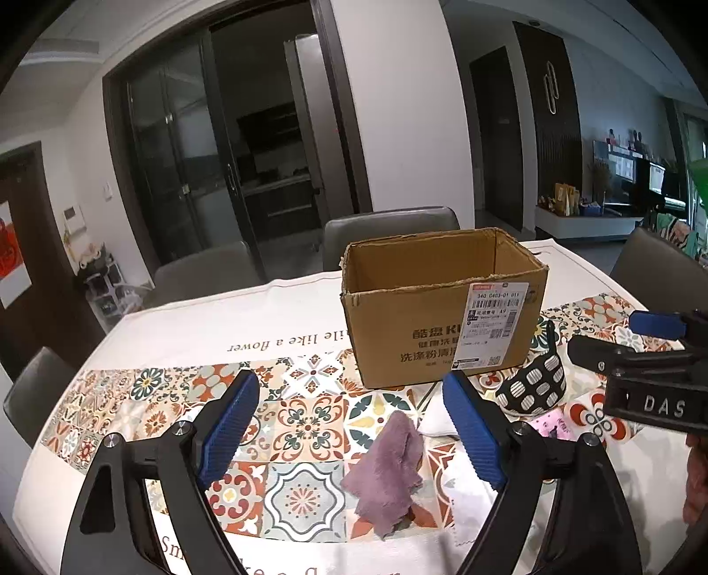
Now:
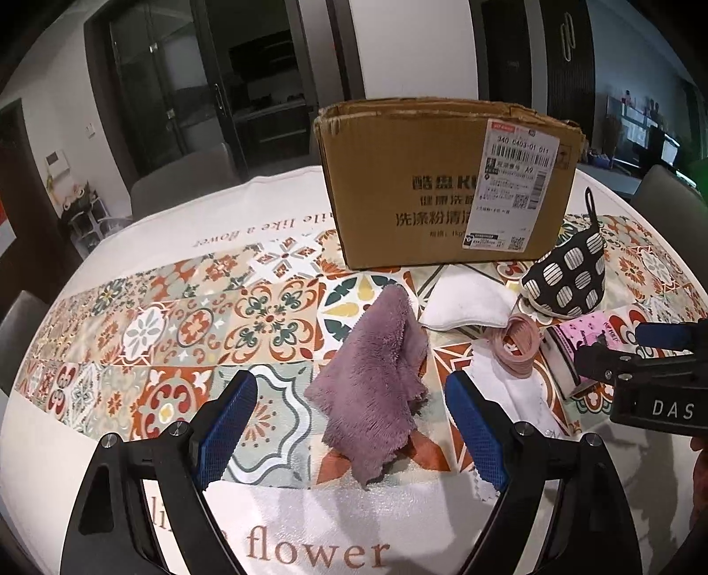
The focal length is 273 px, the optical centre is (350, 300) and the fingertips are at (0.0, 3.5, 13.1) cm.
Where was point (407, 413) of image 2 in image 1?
[408, 494]
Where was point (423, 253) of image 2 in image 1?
[421, 376]
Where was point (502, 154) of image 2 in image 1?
[480, 305]
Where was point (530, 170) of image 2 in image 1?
[504, 311]
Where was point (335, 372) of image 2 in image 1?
[360, 467]
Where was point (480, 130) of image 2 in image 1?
[464, 292]
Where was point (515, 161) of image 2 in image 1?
[491, 308]
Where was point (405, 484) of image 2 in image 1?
[408, 536]
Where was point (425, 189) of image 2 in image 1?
[422, 337]
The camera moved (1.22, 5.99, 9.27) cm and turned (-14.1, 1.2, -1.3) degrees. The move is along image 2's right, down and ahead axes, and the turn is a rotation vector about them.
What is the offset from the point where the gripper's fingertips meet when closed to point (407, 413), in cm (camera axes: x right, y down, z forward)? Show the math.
Same point in image 1: (408, 494)
Lens distortion: too large to triangulate
Depth by eye ≈ 13.4 cm
Right of the camera ≈ 3.0 cm
Down from the camera ≈ 6.0 cm
Offset = (right, down, depth) − fingertips = (3.0, 6.0, 13.4) − (0.0, 3.5, 13.1) = (3.0, 2.5, 0.3) cm
Would closing now pinch that exact spot? no
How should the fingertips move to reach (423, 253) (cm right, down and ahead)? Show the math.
Same point in image 1: (421, 376)
Lens distortion: too large to triangulate
Depth by eye ≈ 25.0 cm
Right of the camera ≈ 6.9 cm
Down from the camera ≈ -4.5 cm
Offset = (right, down, depth) − fingertips = (6.9, -4.5, 25.0) − (0.0, 3.5, 13.1) = (6.9, -8.0, 11.9) cm
Would closing now pinch that exact spot? no
